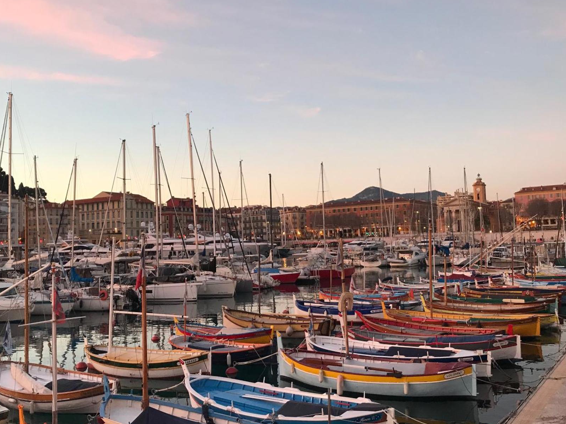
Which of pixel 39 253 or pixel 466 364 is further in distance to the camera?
pixel 39 253

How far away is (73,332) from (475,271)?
133 feet

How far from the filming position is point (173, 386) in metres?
18.6

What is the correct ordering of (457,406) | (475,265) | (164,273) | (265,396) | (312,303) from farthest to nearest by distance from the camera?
(475,265)
(164,273)
(312,303)
(457,406)
(265,396)

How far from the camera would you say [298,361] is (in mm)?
19951

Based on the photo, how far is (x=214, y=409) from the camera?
1434 cm

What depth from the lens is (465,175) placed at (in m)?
71.7

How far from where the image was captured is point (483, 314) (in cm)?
3016

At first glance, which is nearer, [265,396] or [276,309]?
[265,396]

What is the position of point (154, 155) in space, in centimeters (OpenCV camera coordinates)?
(-1204, -527, 4993)

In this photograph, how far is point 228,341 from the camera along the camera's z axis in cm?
2477

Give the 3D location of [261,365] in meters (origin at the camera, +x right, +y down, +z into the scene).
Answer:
(-1.00, 6.99, 24.32)

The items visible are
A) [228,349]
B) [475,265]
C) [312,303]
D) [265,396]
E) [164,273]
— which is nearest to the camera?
[265,396]

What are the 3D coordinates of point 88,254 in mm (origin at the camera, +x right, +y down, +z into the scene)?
(-26580, 5777, 72509)

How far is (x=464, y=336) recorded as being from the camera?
22.8m

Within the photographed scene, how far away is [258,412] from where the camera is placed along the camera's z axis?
14.5 meters

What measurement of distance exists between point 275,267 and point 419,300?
3461cm

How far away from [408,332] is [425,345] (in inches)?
145

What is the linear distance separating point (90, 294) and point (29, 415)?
1108 inches

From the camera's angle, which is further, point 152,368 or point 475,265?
point 475,265

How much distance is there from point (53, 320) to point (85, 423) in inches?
233

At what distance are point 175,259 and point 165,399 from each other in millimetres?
35530

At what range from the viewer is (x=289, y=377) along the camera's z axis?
20.9m
